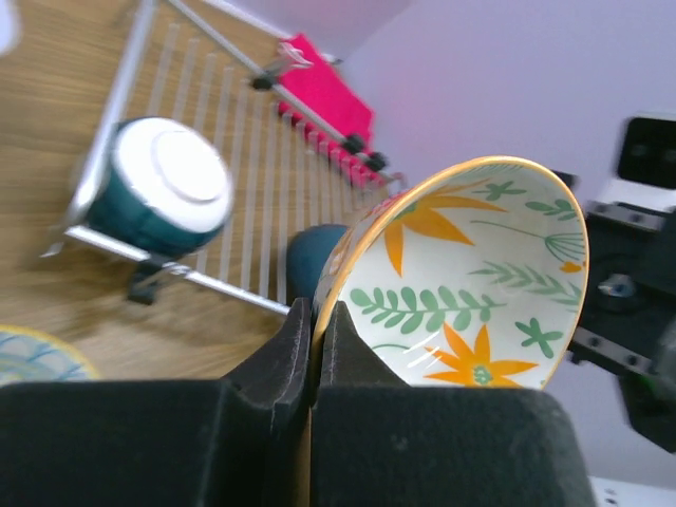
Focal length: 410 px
the spot at (659, 483) camera distance (m): 0.622
Distance (the spot at (324, 54), the spot at (659, 483)) (m): 0.950
true distance the spot at (26, 119) to the spot at (559, 393) (m): 0.797
distance camera to the spot at (324, 54) (m): 0.852
the spot at (21, 156) depth (from camera) (m): 0.315
the spot at (71, 388) / the spot at (21, 156) distance (m): 0.370
camera range to the spot at (559, 393) (m): 0.693
